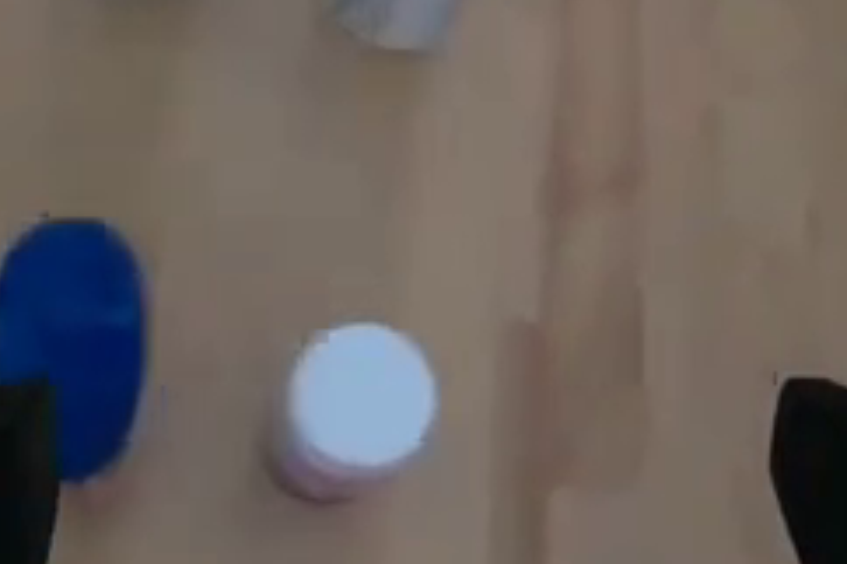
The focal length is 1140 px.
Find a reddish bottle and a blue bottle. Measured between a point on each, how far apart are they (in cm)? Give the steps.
Reddish bottle: pixel (355, 408), depth ≈ 29.2 cm
Blue bottle: pixel (64, 331), depth ≈ 27.5 cm
Offset across the image ≈ 7.4 cm
Depth offset = 29.2 - 27.5 = 1.7 cm
Total distance = sqrt(offset across the image^2 + depth offset^2) = sqrt(7.4^2 + 1.7^2) = 7.6 cm
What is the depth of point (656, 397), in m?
0.547
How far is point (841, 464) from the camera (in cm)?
9.6
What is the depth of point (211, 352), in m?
0.370
